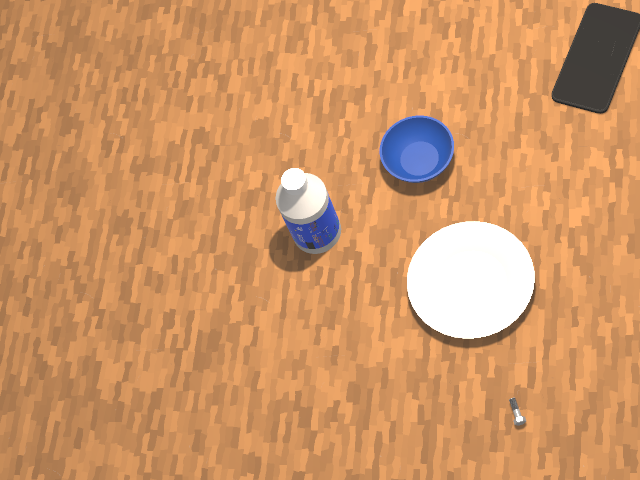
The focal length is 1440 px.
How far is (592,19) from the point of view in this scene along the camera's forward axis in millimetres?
1897

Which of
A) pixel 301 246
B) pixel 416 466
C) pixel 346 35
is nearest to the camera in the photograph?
pixel 416 466

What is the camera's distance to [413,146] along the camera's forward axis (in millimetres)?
1872

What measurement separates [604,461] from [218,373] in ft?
1.59

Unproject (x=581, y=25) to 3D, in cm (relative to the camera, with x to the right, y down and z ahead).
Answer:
(34.5, -28.3, 189.6)

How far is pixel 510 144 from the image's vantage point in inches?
72.86

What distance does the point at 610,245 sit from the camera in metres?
1.76

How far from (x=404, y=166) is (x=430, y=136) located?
2.06 inches

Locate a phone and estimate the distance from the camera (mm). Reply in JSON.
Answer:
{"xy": [596, 58], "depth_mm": 1871}

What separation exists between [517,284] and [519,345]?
0.08 m

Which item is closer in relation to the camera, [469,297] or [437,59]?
[469,297]

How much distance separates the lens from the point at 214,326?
1.82 meters

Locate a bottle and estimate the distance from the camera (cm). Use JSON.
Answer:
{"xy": [308, 211], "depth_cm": 174.2}

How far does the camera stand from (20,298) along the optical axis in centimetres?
189.3

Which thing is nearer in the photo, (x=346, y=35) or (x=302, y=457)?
(x=302, y=457)

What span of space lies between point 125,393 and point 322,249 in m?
0.31

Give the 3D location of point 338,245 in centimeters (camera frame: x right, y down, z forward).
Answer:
(2.4, 0.7, 183.6)

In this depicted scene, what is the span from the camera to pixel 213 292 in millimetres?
1842

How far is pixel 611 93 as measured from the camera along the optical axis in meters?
1.84
